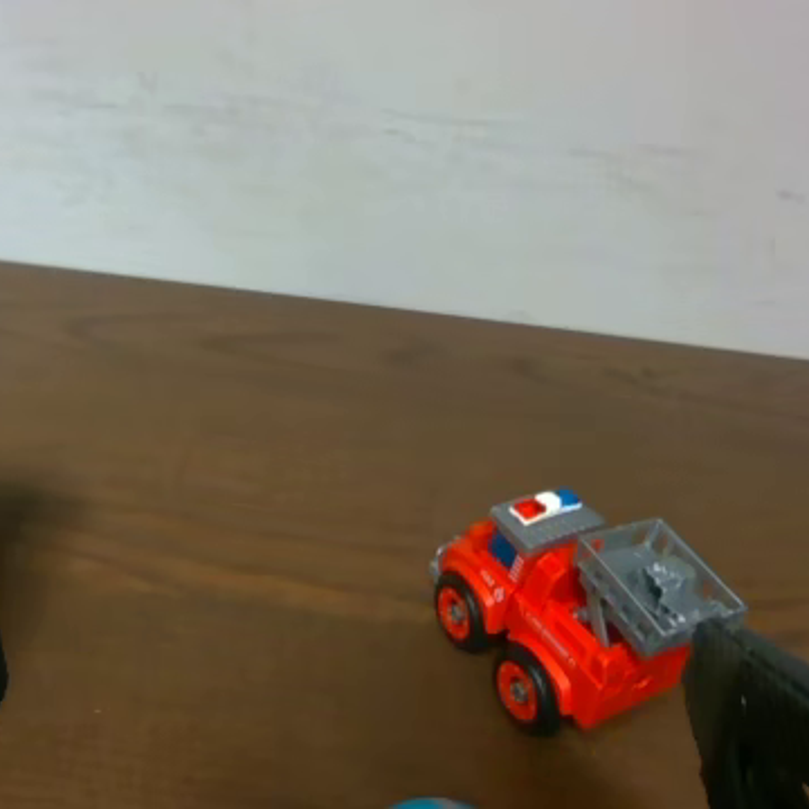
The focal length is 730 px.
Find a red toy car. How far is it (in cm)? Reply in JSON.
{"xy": [596, 594], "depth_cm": 25.0}
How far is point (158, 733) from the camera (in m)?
0.266
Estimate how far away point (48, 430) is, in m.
0.420
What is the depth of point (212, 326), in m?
0.550
